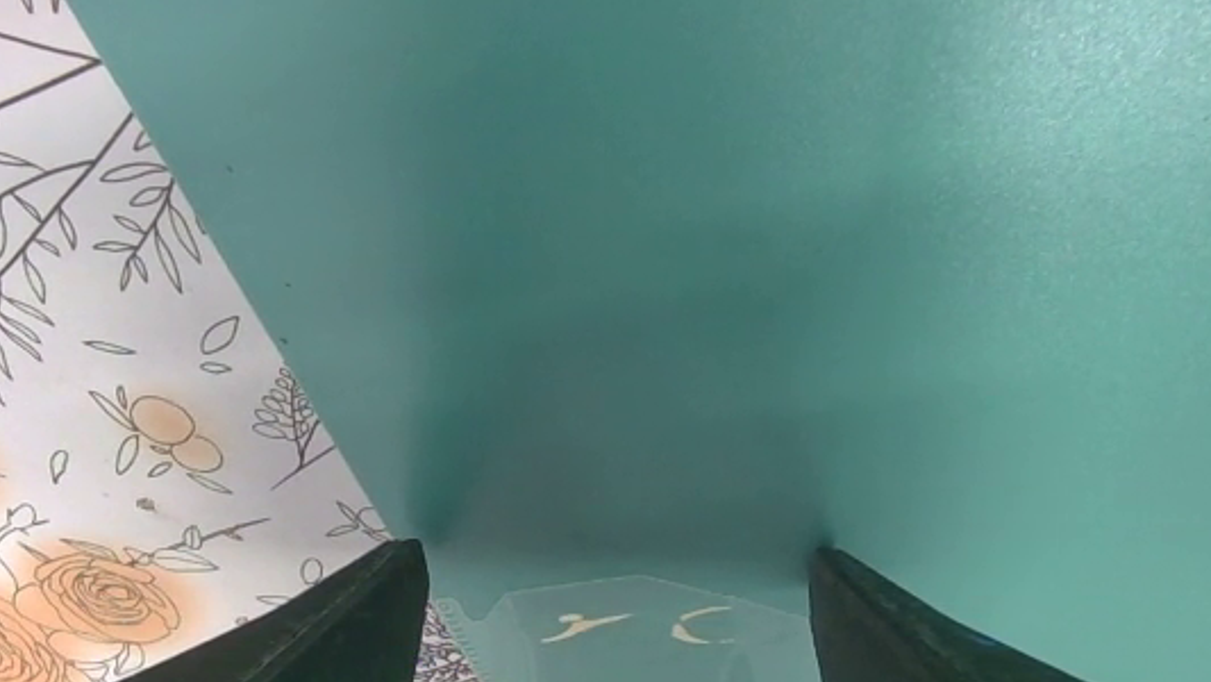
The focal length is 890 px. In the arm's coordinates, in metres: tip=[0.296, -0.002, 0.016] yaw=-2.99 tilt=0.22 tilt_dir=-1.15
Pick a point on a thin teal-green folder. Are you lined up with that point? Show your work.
Thin teal-green folder: pixel (682, 246)
Going straight down, the gripper lands at: (616, 550)
Gap right in the picture ≈ 0.009 m
Gap up in the picture ≈ 0.056 m
Picture right, in the arm's axes = (cos(yaw), sin(yaw)) = (cos(-2.99), sin(-2.99)) = (-0.989, -0.151)
Picture up, in the arm's axes = (-sin(yaw), cos(yaw)) = (0.151, -0.989)
Move = gap right × picture right + gap up × picture up = 0.009 × (-0.989, -0.151) + 0.056 × (0.151, -0.989) = (0.000, -0.057) m
Target = tip + move = (0.296, -0.002) + (0.000, -0.057) = (0.296, -0.059) m
Distance to move = √(0.000² + (-0.057)²) = 0.057 m
Lined up (within 0.02 m)? 0.057 ≥ 0.02, so no
